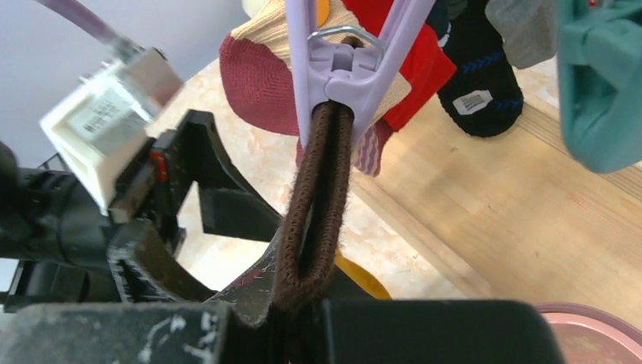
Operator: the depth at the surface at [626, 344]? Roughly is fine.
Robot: Around 24 centimeters
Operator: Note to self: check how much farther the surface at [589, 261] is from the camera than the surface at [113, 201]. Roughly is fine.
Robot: Around 24 centimeters
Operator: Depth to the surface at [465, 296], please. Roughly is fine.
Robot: Around 43 centimeters
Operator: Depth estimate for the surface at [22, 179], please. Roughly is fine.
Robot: Around 20 centimeters
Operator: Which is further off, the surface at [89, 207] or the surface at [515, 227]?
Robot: The surface at [515, 227]
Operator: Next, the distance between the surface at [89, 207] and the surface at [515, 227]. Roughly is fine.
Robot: Around 44 centimeters
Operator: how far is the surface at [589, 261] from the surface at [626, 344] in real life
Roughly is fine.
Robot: Around 21 centimeters
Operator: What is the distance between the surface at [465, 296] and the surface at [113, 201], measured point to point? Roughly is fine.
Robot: Around 39 centimeters
